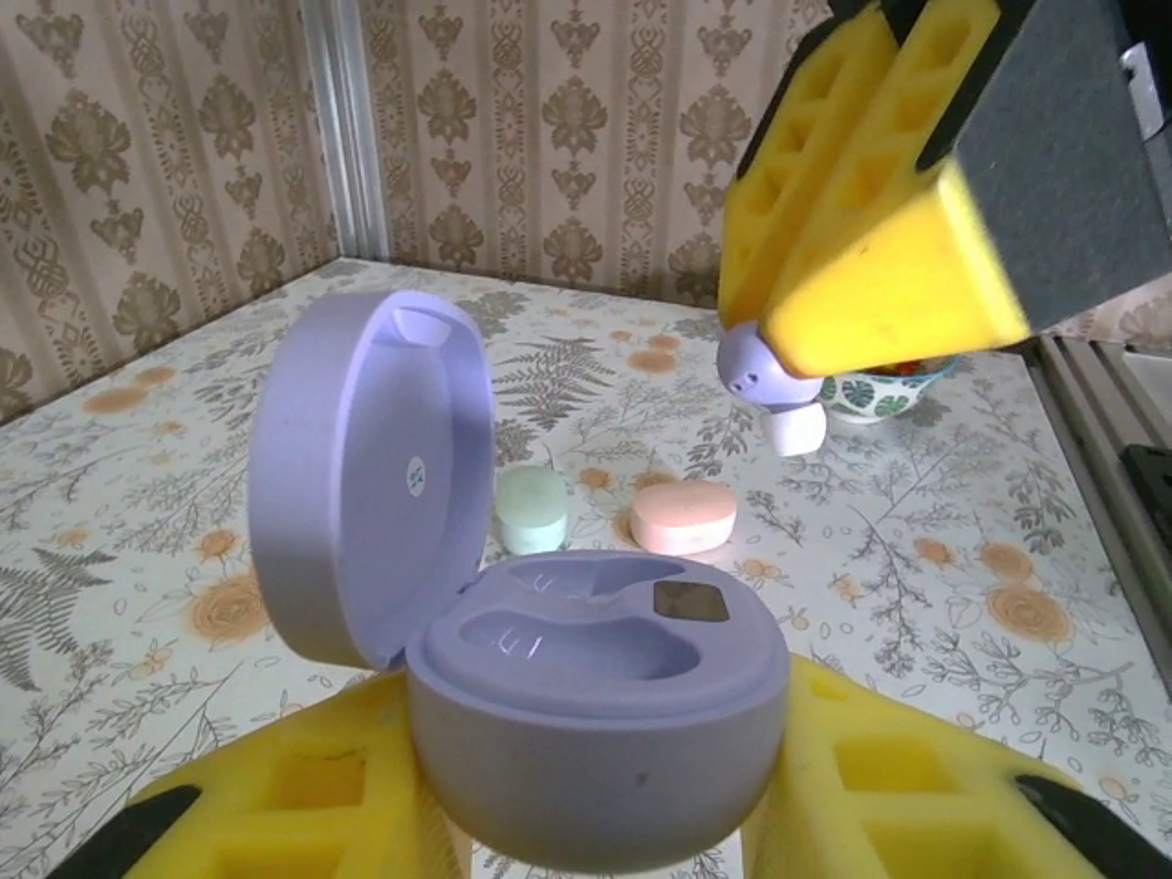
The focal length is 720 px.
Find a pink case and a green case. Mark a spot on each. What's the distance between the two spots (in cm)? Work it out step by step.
Pink case: at (682, 517), depth ≈ 38.4 cm
Green case: at (533, 508), depth ≈ 38.6 cm
Difference in the image plane ≈ 8.0 cm
Depth difference = 38.6 − 38.4 = 0.2 cm
Total distance = √(difference in the image plane² + depth difference²) = √(8.0² + 0.2²) = 8.0 cm
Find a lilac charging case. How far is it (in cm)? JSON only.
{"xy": [586, 705], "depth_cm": 5.7}
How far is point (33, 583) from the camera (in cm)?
36.3
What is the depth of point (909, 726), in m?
0.069
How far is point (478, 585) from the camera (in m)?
0.087
